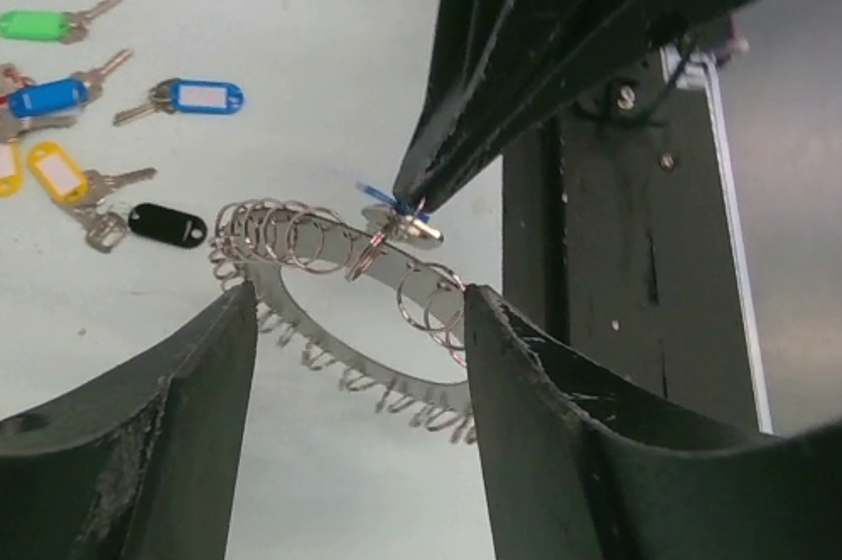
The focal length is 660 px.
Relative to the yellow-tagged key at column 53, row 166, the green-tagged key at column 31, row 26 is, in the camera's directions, 3 centimetres to the left, 10 centimetres up and 4 centimetres forward.
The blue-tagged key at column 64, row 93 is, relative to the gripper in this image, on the left.
